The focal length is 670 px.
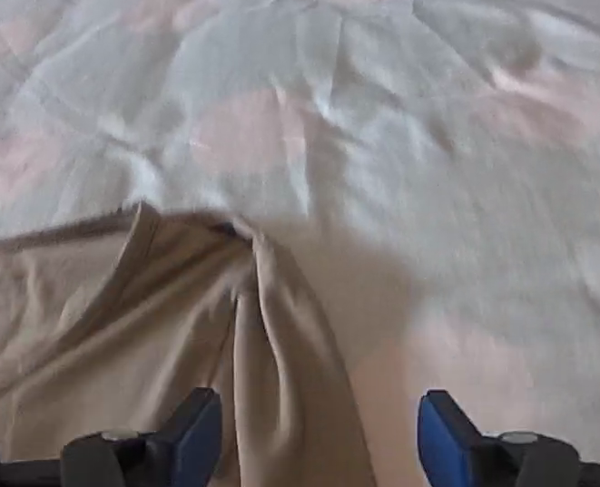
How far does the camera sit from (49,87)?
433mm

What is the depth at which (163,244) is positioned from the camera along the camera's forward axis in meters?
0.295

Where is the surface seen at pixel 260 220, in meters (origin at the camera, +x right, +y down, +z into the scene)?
(-0.018, -0.010, 0.310)

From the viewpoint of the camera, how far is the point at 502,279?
0.264m

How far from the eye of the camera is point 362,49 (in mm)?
393

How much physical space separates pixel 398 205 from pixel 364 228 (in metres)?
0.019

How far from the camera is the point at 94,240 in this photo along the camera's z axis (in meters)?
0.320

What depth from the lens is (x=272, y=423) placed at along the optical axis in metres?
0.230

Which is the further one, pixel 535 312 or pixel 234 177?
pixel 234 177

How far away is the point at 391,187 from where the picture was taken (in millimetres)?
311

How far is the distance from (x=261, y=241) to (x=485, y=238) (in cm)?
9.4

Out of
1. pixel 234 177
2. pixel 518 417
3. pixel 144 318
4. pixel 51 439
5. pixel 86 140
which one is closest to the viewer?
pixel 518 417

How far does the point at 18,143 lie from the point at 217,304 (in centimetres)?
20.8

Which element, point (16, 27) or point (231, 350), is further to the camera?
point (16, 27)

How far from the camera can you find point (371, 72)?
37.6cm

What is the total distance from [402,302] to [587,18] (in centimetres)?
24.4

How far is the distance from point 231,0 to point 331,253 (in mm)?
265

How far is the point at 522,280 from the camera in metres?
0.263

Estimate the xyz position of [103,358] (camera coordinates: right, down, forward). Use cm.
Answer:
(-8.1, 4.7, 26.9)

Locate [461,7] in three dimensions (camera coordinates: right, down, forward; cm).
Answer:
(10.3, -15.1, 40.9)

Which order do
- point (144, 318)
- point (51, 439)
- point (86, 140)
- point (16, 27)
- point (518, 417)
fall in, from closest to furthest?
1. point (518, 417)
2. point (51, 439)
3. point (144, 318)
4. point (86, 140)
5. point (16, 27)

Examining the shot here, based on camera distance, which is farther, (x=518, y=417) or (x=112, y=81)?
(x=112, y=81)

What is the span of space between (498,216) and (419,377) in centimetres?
8.7
